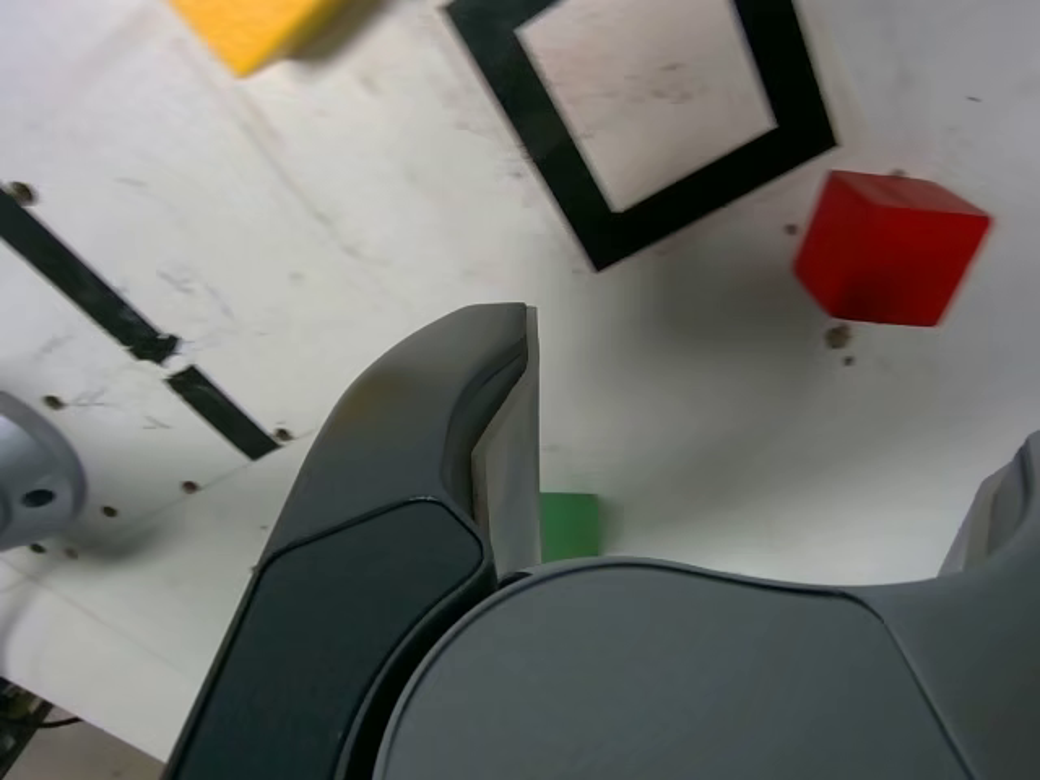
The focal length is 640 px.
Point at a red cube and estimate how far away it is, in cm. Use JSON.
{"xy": [889, 247], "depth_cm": 20.3}
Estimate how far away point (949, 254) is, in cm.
20.3
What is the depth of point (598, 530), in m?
0.306
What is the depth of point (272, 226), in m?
0.242
